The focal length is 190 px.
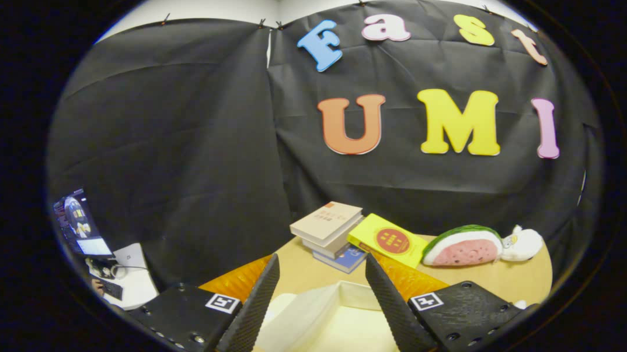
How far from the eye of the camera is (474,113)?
0.505 metres

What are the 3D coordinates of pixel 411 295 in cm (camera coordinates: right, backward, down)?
(5.2, -7.1, 7.6)

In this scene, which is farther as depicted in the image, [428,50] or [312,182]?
[312,182]

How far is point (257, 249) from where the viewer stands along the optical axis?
952 mm

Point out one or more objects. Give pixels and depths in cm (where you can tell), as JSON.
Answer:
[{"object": "red round emblem", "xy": [386, 240], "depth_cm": 55.0}, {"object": "small white plush toy", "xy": [522, 243]}, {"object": "watermelon-slice plush", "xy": [464, 247], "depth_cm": 38.7}, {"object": "open cream-white rectangular storage box", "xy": [333, 330]}, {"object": "light wooden tabletop", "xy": [502, 281]}]

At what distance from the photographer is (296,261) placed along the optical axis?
0.606 meters

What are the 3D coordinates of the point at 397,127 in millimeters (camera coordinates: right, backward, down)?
(356, -725, -237)

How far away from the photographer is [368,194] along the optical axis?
85.6 centimetres

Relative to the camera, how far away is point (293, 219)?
3.702 ft

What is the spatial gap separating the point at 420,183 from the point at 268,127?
2.638ft

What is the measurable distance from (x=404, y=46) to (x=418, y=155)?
600 millimetres

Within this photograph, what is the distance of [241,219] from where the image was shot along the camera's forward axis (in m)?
0.881

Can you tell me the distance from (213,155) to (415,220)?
3.171ft

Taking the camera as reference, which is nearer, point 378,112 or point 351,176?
point 378,112

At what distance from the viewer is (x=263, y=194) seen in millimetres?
972

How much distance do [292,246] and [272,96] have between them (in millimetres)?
885

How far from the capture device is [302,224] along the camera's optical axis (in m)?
0.663

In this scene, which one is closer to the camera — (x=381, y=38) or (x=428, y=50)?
(x=428, y=50)
